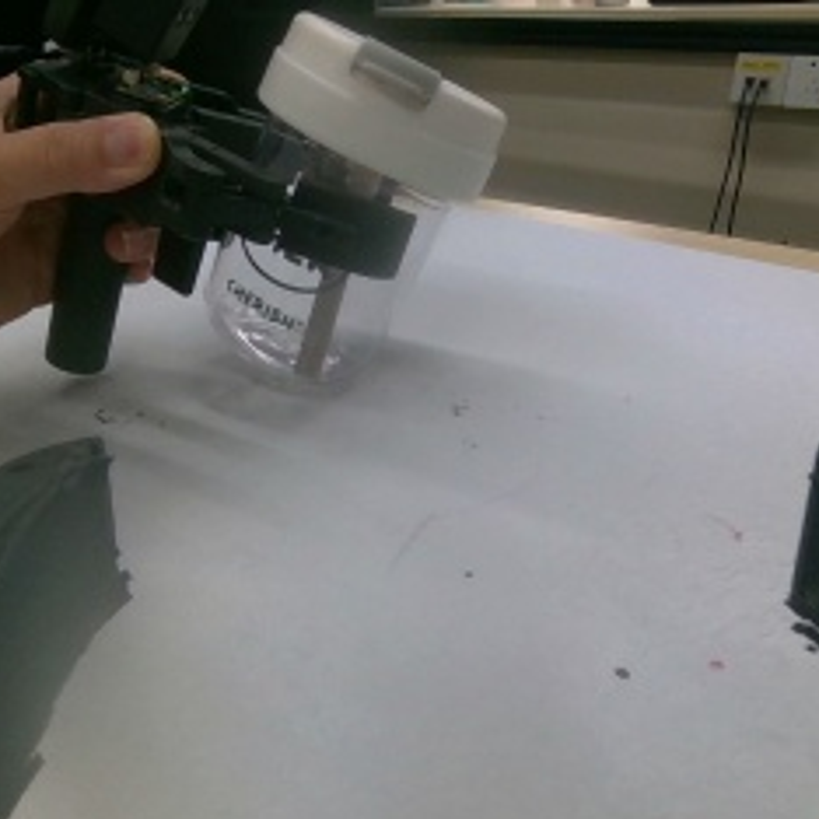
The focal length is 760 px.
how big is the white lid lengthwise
7.6 cm, roughly.
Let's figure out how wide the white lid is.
Around 3.2 cm across.
